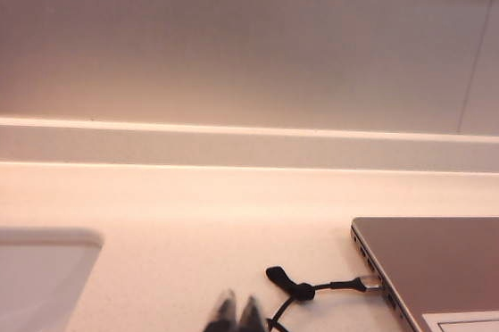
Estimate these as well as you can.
Is the laptop located at x=469, y=283 within a radius of 100 mm around the gripper fingertips?
(1) Yes
(2) No
Answer:
2
